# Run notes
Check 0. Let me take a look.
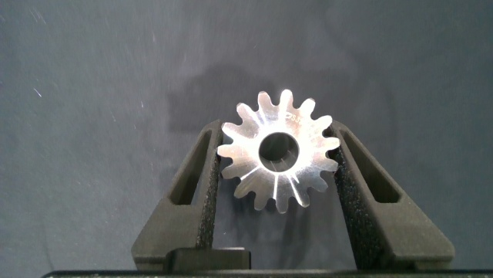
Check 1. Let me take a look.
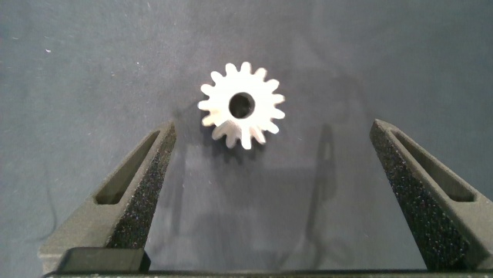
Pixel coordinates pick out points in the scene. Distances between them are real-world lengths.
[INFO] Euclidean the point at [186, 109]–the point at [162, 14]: 6.2 centimeters
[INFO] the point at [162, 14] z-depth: 16.0 centimeters
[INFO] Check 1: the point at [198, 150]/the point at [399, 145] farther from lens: the point at [198, 150]
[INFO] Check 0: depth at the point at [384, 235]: 6.7 centimeters
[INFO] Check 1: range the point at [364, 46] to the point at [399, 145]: 10.6 centimeters
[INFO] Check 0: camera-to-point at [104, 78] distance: 13.9 centimeters
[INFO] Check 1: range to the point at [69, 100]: 15.9 centimeters
